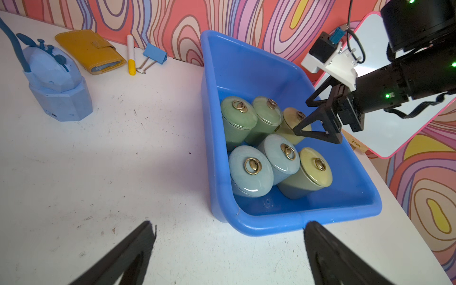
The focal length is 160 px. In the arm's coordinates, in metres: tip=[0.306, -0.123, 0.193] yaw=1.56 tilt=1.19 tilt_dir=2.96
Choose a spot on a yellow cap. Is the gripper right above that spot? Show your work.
Yellow cap: pixel (132, 65)
Where the gripper would land: (178, 259)
Error right in the image ≈ -0.173 m
Error up in the image ≈ 0.331 m
Image right, in the arm's axes = (cos(yaw), sin(yaw)) = (cos(1.56), sin(1.56)) = (0.011, 1.000)
Image up, in the arm's axes = (-sin(yaw), cos(yaw)) = (-1.000, 0.011)
Move = error right * image right + error up * image up = -0.173 * (0.011, 1.000) + 0.331 * (-1.000, 0.011) = (-0.333, -0.169) m
Target = tip + move = (0.306, -0.123) + (-0.333, -0.169) = (-0.027, -0.292) m
Distance to move = sqrt((-0.333)^2 + (-0.169)^2) = 0.373 m
Lined up (within 0.02 m)? 0.373 >= 0.02, so no
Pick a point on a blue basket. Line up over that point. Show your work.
Blue basket: pixel (246, 72)
Where the gripper would land: (178, 259)
Error right in the image ≈ 0.096 m
Error up in the image ≈ 0.398 m
Image right, in the arm's axes = (cos(yaw), sin(yaw)) = (cos(1.56), sin(1.56)) = (0.011, 1.000)
Image up, in the arm's axes = (-sin(yaw), cos(yaw)) = (-1.000, 0.011)
Move = error right * image right + error up * image up = 0.096 * (0.011, 1.000) + 0.398 * (-1.000, 0.011) = (-0.397, 0.100) m
Target = tip + move = (0.306, -0.123) + (-0.397, 0.100) = (-0.091, -0.023) m
Distance to move = sqrt((-0.397)^2 + 0.100^2) = 0.409 m
Already lined up (within 0.02 m)? 0.409 >= 0.02, so no
